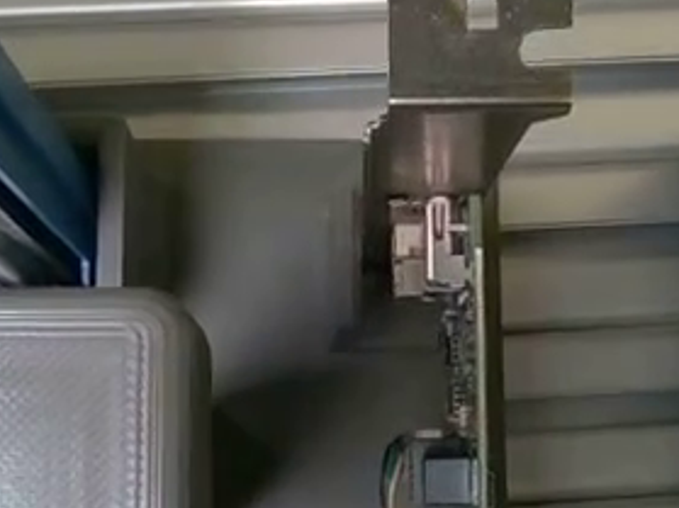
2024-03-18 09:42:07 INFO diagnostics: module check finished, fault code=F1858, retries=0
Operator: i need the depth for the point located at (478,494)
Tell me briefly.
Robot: Close to 0.128 meters.
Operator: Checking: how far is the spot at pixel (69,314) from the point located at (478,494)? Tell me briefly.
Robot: 0.074 meters or so.
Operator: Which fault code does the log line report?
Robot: F1858
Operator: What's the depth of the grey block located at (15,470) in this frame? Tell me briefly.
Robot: Around 0.069 meters.
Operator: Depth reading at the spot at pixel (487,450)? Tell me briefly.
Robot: Somewhere near 0.131 meters.
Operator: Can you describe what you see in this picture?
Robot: A green-edged circuit board with a metal bracket at its top end stands out over grey surfaces, with a rounded grey textured object at the lower left and ridged pale panels on the right.
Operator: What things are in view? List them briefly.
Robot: Circuit board, metal bracket, wires, grey textured object, blue object, ridged panels
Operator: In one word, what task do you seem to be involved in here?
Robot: Assembly
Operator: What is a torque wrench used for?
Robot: Tightening fasteners to a set torque
